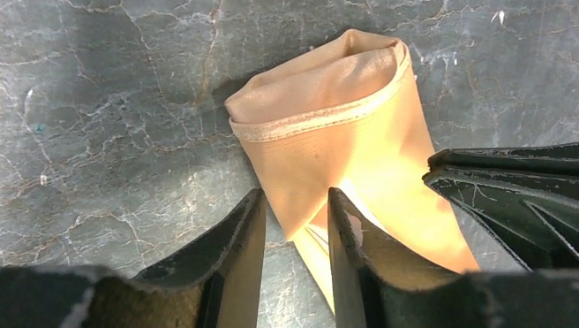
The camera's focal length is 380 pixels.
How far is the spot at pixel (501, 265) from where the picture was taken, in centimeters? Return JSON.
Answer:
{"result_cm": 33}
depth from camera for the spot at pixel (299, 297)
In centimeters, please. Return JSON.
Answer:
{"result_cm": 22}
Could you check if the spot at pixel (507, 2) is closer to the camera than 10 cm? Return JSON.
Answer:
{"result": false}
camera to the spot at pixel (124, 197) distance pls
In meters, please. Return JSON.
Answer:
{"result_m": 0.15}
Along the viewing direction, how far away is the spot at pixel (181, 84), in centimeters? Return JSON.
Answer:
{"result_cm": 15}
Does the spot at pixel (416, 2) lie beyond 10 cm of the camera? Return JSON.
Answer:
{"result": true}
